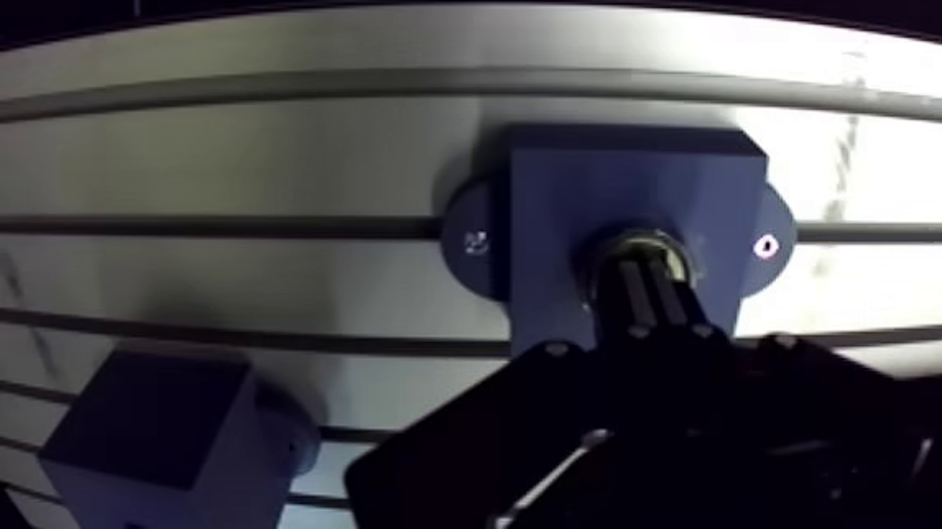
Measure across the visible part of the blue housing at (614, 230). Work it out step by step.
Physical size ~ 11.6 cm
Endpoints: (442, 247), (790, 213)
Apparent size = sqrt((790 - 442)**2 + (247 - 213)**2) = 350 px
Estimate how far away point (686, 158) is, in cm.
17.2
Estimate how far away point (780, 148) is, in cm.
19.7
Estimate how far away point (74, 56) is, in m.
0.177
